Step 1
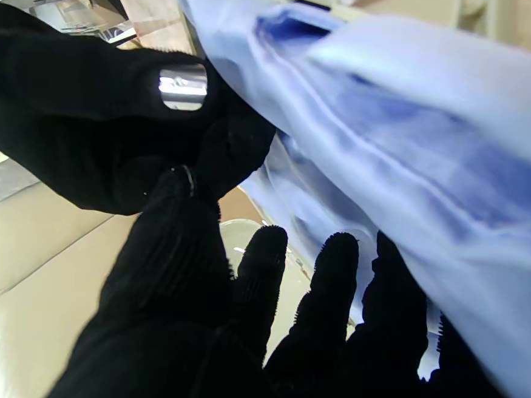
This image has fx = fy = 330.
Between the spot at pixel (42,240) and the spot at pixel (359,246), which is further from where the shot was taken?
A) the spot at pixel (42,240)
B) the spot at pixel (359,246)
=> A
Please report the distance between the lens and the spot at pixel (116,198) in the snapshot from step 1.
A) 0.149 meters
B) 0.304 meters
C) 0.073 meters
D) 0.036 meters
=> A
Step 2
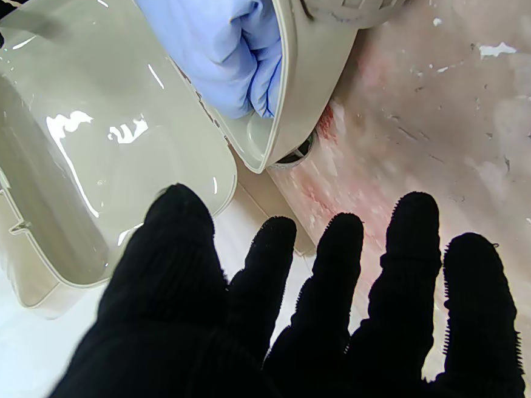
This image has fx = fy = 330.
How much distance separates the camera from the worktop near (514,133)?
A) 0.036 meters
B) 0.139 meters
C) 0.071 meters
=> B
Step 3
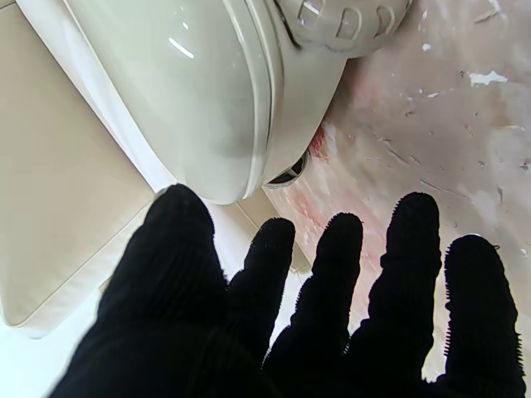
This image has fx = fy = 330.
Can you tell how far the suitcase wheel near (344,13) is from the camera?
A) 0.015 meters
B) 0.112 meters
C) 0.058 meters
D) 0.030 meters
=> B
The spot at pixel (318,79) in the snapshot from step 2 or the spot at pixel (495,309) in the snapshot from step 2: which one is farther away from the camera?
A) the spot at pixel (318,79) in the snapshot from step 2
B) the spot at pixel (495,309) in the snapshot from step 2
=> A
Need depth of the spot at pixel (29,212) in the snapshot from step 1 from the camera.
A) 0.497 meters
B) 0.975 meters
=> A
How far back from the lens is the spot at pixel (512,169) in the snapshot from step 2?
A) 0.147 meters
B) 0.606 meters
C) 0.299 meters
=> A
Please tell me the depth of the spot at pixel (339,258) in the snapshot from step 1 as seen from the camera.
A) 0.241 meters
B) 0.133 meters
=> B
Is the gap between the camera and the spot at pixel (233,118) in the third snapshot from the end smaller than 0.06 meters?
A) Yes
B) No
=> B
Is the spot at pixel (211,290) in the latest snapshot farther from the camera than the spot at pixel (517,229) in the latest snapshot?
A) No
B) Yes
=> A
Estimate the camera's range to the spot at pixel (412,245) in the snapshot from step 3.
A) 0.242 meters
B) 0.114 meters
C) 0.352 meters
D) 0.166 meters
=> B
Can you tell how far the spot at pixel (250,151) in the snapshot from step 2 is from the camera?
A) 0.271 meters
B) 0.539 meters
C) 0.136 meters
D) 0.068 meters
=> A
